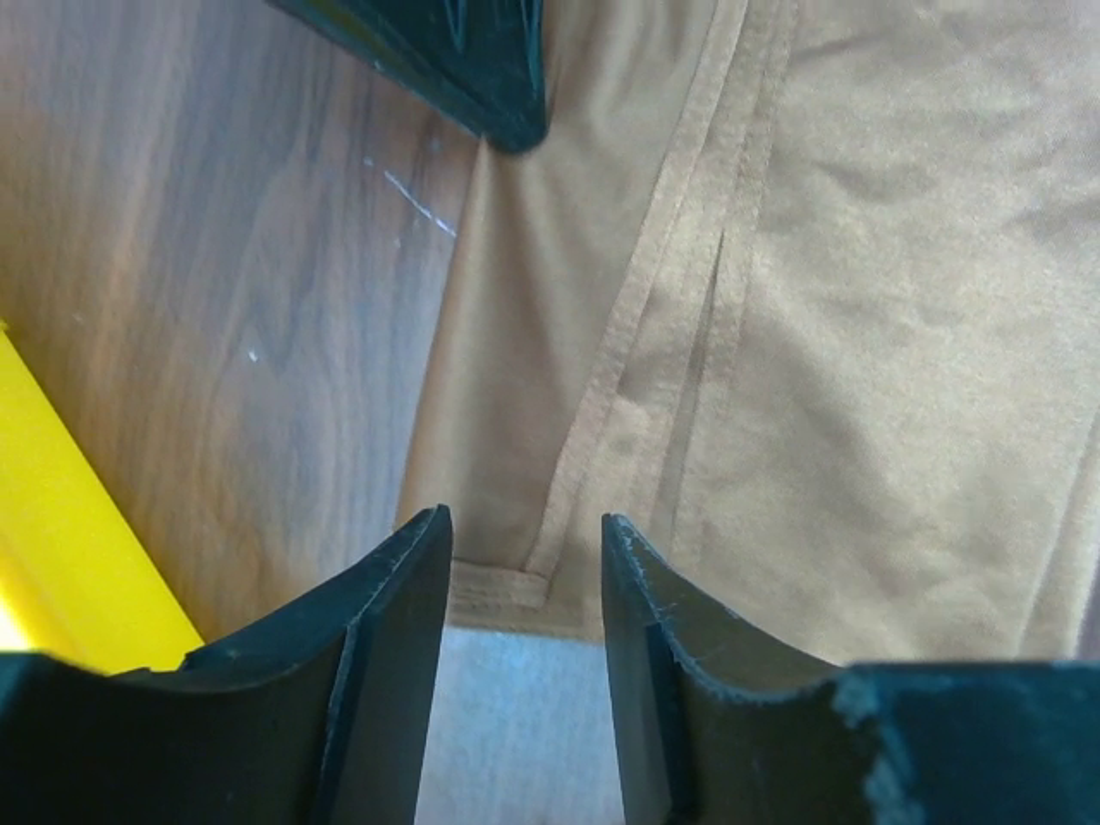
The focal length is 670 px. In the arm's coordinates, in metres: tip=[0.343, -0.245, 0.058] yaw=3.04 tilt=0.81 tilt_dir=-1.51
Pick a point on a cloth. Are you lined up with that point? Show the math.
Cloth: at (774, 313)
Going straight down, the gripper lands at: (554, 498)
Gap right in the image ≈ 0.059 m
Gap up in the image ≈ 0.051 m
Image right, in the arm's axes = (cos(yaw), sin(yaw)) = (cos(3.04), sin(3.04)) = (-0.995, 0.101)
Image up, in the arm's axes = (-sin(yaw), cos(yaw)) = (-0.101, -0.995)
Move = gap right * image right + gap up * image up = 0.059 * (-0.995, 0.101) + 0.051 * (-0.101, -0.995) = (-0.064, -0.045) m
Target = tip + move = (0.343, -0.245) + (-0.064, -0.045) = (0.279, -0.290) m
Length of the move = sqrt((-0.064)^2 + (-0.045)^2) = 0.078 m
Lined up (within 0.02 m)? 0.078 >= 0.02, so no
